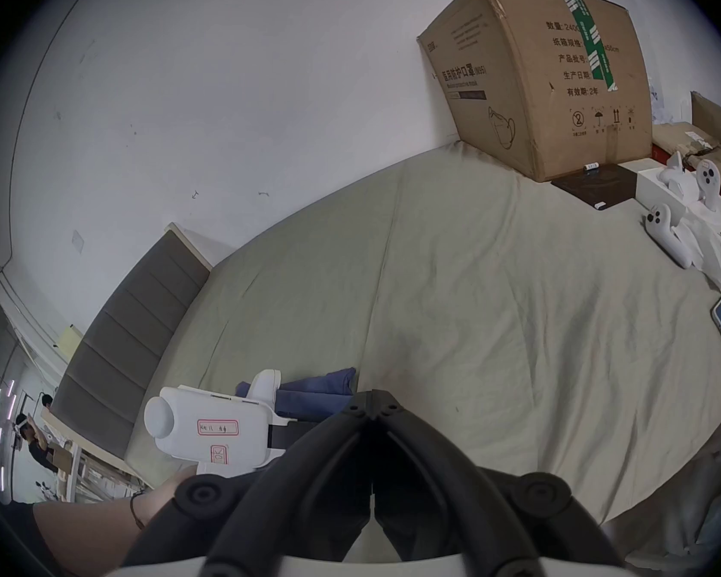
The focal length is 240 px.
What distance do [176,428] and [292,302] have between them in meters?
0.41

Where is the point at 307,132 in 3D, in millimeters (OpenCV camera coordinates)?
(-228, -660, 889)

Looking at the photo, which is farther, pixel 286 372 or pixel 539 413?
pixel 286 372

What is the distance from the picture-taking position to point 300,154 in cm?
95.0

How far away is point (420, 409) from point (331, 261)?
41.4 cm

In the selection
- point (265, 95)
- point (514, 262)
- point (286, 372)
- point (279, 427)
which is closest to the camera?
point (279, 427)

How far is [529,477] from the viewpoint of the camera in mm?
47

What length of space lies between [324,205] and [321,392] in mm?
819

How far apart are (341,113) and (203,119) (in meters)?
0.65

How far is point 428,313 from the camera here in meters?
0.35

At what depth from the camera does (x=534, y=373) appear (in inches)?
8.47

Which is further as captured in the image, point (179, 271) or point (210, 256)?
point (210, 256)

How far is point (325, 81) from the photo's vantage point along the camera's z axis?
2.445 feet

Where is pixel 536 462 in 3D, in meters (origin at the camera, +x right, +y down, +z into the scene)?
(0.168, 0.168, 0.154)

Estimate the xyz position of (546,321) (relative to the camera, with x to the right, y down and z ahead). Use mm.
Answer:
(233, 40, 246)

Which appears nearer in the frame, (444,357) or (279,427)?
(279,427)

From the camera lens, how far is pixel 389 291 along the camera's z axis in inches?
16.48

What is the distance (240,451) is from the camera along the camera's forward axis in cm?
17.1

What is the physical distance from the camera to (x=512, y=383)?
8.77 inches

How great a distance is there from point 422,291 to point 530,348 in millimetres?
189

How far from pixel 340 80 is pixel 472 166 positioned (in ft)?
2.07

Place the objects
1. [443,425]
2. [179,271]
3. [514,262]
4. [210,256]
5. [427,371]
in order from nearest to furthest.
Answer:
[443,425], [427,371], [514,262], [179,271], [210,256]

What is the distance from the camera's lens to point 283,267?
0.71 meters
